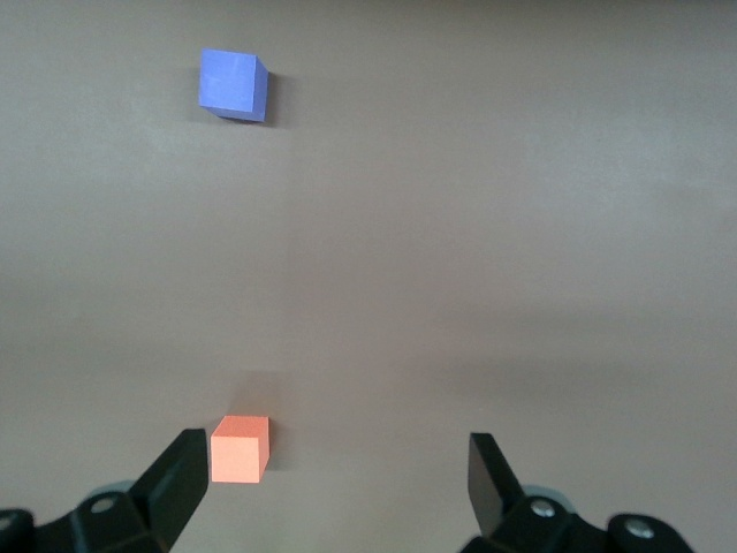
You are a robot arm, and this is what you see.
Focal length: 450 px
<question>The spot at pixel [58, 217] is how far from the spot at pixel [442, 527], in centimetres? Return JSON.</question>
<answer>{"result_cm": 67.4}</answer>
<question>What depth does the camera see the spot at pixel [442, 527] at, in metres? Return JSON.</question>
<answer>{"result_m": 0.647}</answer>
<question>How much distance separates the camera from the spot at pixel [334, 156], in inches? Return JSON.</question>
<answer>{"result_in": 21.8}</answer>
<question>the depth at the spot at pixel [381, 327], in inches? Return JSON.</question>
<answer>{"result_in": 23.3}</answer>
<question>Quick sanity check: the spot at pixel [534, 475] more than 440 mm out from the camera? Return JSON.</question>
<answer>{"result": true}</answer>
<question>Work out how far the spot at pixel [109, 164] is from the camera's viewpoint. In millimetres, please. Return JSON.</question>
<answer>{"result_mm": 551}</answer>
